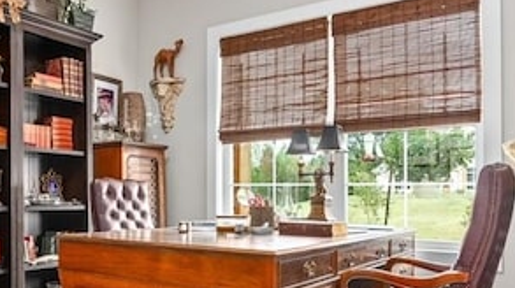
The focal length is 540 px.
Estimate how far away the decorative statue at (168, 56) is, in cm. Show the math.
Edges: (182, 39), (154, 79)
True size ≈ 46.1 cm
Size in the image = sqrt((182 - 154)^2 + (79 - 39)^2) = 49 px
Depth = focal length * true size / size in the image = 540 * 46.1 / 49 = 508.0 cm
